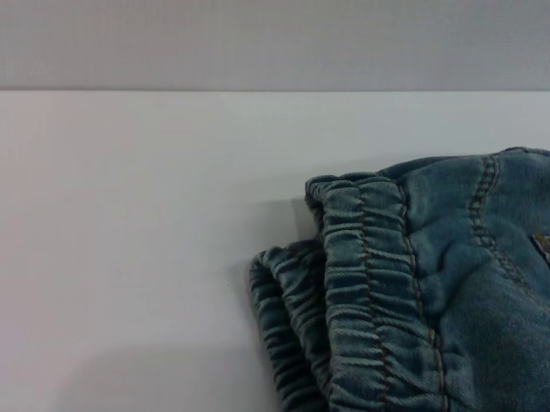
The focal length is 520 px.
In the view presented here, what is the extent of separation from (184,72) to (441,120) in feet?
0.573

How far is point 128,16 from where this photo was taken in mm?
280

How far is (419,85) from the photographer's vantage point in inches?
14.76

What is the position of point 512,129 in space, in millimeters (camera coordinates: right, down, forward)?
(169, -55, 367)

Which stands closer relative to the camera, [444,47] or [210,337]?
[210,337]

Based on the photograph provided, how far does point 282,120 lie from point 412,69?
0.108 meters

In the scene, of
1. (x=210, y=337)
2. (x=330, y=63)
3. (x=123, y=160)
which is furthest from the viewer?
(x=330, y=63)

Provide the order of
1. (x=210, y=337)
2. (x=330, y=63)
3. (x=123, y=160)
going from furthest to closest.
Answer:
1. (x=330, y=63)
2. (x=123, y=160)
3. (x=210, y=337)

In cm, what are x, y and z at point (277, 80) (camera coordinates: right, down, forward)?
(0.5, -8.3, 33.7)

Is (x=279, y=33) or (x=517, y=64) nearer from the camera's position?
(x=279, y=33)

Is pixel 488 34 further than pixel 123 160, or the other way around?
pixel 488 34

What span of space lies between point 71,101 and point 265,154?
114 millimetres

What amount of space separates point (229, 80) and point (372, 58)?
9.7 cm

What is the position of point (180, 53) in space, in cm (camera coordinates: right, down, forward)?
(-5.2, -9.0, 30.5)

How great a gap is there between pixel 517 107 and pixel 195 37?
9.53 inches

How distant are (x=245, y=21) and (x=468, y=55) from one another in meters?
0.166

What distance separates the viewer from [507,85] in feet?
1.309

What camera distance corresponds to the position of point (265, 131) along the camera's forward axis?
0.309 m

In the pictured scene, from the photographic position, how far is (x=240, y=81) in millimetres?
330

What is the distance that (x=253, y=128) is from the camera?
30.9cm

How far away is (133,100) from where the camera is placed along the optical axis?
0.309 m

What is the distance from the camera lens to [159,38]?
294mm

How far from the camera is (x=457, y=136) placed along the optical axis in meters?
0.348
